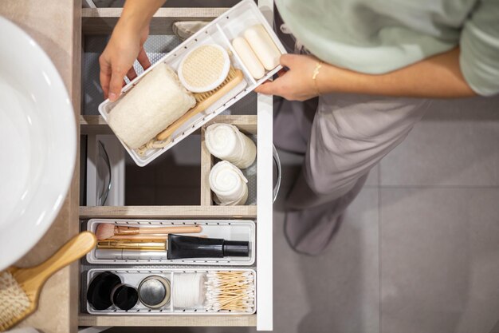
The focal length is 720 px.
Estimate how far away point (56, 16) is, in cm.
97.1
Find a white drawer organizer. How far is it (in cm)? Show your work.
Pixel: (170, 305)
Edge pixels: (87, 286), (254, 308)
Span in pixels = √((254 - 87)² + (308 - 286)²) = 168 px
Actual span ≈ 25.1 cm
Depth = focal length × actual span / span in pixels = 720 × 25.1 / 168 = 107.6 cm
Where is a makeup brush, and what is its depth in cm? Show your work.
Pixel: (131, 231)
Edge pixels: (96, 231), (202, 229)
Span in pixels = √((202 - 96)² + (231 - 229)²) = 106 px
Actual span ≈ 15.7 cm
Depth = focal length × actual span / span in pixels = 720 × 15.7 / 106 = 106.6 cm
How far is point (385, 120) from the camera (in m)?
0.958
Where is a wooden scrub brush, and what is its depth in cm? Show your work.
Pixel: (196, 109)
Edge pixels: (140, 154), (241, 72)
Span in pixels = √((241 - 140)² + (154 - 72)²) = 130 px
Actual span ≈ 18.3 cm
Depth = focal length × actual span / span in pixels = 720 × 18.3 / 130 = 101.4 cm
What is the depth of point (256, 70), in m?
1.010
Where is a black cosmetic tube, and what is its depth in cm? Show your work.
Pixel: (205, 247)
Edge pixels: (168, 246), (249, 248)
Span in pixels = √((249 - 168)² + (248 - 246)²) = 81 px
Actual span ≈ 11.9 cm
Depth = focal length × actual span / span in pixels = 720 × 11.9 / 81 = 105.8 cm
